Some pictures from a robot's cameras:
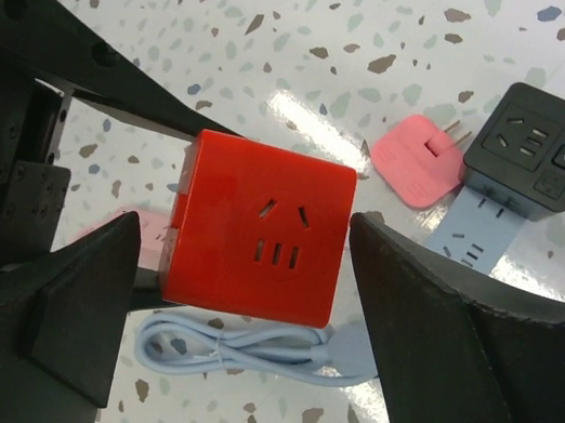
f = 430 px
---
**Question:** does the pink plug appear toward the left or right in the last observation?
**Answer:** right

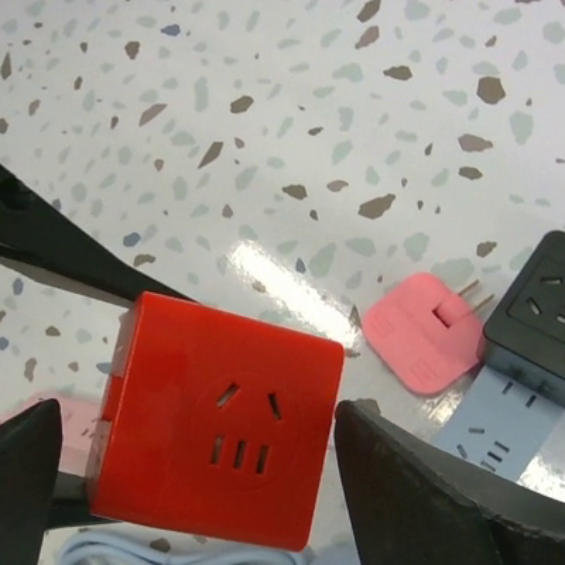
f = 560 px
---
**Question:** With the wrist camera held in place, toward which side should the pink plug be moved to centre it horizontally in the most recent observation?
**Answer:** left

